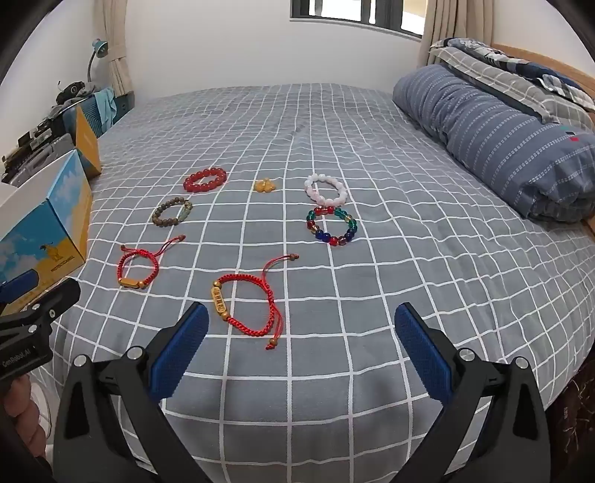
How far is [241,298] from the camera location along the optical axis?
0.663ft

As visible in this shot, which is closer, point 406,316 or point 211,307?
point 406,316

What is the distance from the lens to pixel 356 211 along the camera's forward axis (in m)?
0.305

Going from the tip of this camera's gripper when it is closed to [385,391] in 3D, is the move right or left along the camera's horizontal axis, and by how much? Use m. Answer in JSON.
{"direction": "right", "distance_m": 0.064}

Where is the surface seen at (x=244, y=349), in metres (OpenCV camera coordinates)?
(-0.048, 0.086, 0.165)

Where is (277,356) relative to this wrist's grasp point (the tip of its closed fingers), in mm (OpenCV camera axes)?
(-21, 54, 35)

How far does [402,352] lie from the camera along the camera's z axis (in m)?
0.169

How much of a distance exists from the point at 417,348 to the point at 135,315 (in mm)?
238

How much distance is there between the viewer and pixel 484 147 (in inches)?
14.58

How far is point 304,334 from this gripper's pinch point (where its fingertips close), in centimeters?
6.6

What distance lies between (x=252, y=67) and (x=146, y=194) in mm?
989

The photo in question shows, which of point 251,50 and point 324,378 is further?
point 251,50

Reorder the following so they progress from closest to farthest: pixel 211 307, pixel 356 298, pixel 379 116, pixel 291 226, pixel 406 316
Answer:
pixel 406 316 < pixel 211 307 < pixel 356 298 < pixel 291 226 < pixel 379 116

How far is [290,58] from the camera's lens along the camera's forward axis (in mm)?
873

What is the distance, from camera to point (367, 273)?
0.763ft

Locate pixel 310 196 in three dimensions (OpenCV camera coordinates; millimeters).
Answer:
(10, -65, 320)

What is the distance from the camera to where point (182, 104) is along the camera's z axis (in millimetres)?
837

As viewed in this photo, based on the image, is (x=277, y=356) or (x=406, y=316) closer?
(x=406, y=316)

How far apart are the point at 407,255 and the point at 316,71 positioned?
1.109 metres

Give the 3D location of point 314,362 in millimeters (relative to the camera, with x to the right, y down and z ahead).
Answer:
(8, 95, 164)

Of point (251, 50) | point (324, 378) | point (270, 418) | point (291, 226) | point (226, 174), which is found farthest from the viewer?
point (251, 50)

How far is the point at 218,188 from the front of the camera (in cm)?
34.3

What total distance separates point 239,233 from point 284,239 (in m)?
0.055

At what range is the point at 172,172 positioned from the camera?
1.276ft

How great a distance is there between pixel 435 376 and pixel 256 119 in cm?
79.8

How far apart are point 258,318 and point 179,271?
0.105 metres

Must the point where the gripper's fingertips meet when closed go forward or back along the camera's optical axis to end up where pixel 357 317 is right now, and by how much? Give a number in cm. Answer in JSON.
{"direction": "forward", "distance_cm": 6.9}
